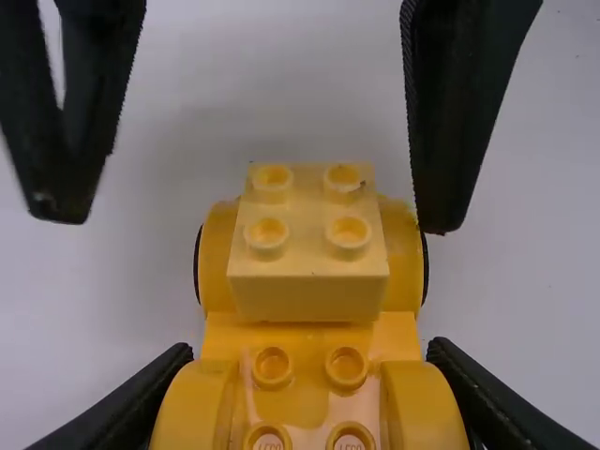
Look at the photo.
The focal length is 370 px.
Q: What left-right and up-down translation of the end effector aligns it with the paler block at (307, 295), leaving depth alone?
A: Left 0.0 cm / up 2.5 cm.
Q: Please report the distance between the lens and the paler block at (307, 295).
A: 7.8 cm.
